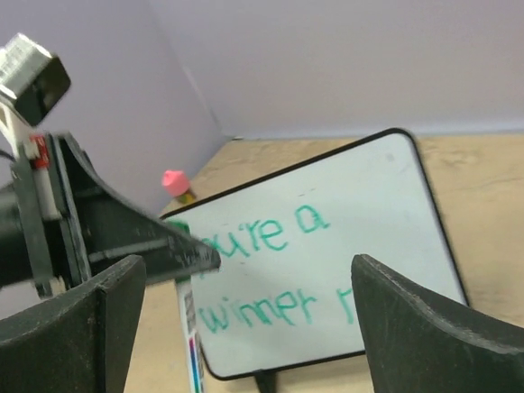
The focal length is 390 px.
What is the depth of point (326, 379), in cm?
43.1
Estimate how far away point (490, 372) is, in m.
0.064
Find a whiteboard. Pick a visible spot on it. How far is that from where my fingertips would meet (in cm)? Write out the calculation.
Where the fingertips would meet: pixel (248, 262), depth: about 15.0 cm
Whiteboard: pixel (344, 206), depth: about 39.0 cm
Forward = object depth - fingertip depth = 39.0 - 15.0 = 24.0 cm
Right of the fingertips: about 9.3 cm
Down from the fingertips: about -3.1 cm
Distance = sqrt(forward^2 + right^2 + down^2) = sqrt(24.0^2 + 9.3^2 + (-3.1)^2) = 25.9 cm
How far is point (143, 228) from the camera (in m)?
0.239
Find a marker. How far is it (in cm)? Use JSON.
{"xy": [185, 287], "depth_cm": 25.1}
